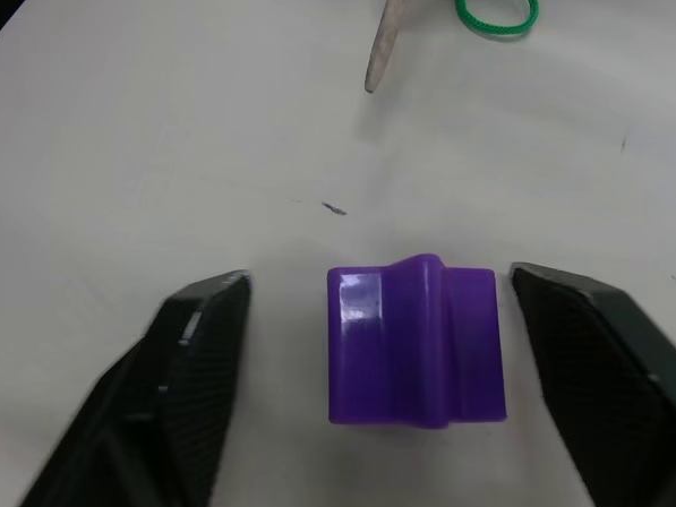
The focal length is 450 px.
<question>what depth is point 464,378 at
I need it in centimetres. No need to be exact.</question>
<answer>Somewhere near 8 cm.</answer>
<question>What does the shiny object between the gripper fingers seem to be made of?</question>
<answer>Smooth, glossy plastic</answer>
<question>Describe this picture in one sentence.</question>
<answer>A shiny purple block sits between two black gripper fingers on a pale surface, with a green cord loop and the tip of a tapered stick at the top edge.</answer>
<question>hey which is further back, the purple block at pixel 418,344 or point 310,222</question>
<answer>point 310,222</answer>
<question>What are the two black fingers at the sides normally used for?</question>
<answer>They are used to grip and hold objects.</answer>
